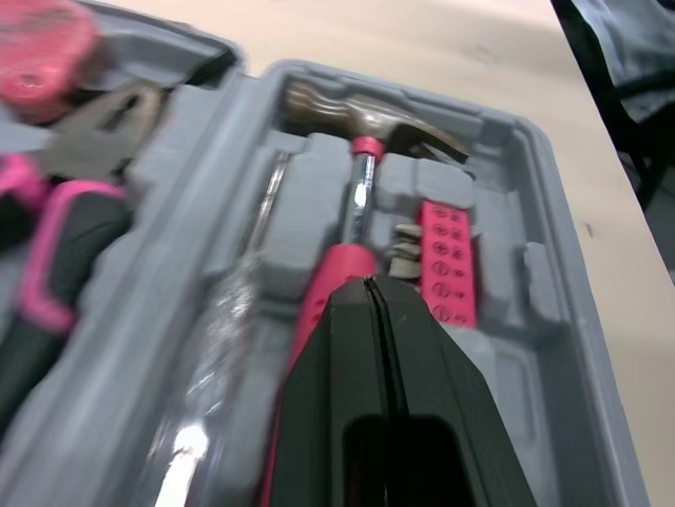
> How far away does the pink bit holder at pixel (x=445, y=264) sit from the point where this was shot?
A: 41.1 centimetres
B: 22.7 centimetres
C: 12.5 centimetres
C
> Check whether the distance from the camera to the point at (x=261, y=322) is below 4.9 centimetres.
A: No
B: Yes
A
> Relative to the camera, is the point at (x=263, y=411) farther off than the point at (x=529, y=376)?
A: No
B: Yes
A
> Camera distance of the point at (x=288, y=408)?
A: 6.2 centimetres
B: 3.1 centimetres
A
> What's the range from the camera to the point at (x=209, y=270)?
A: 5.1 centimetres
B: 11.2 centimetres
B
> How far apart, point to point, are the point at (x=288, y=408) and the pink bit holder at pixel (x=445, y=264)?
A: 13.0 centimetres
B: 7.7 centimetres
B
